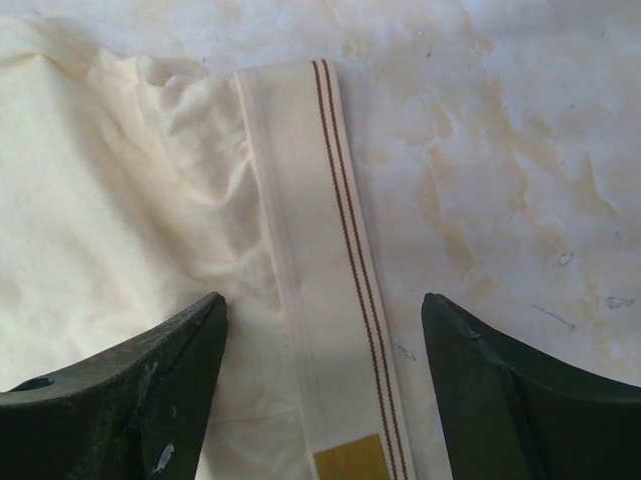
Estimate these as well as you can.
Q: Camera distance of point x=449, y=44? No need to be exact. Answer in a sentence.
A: Point x=449, y=44 sits about 165 mm away.
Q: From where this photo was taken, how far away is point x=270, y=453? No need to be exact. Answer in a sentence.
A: I'd estimate 150 mm.
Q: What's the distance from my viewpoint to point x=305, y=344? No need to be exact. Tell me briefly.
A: 150 mm from the camera.
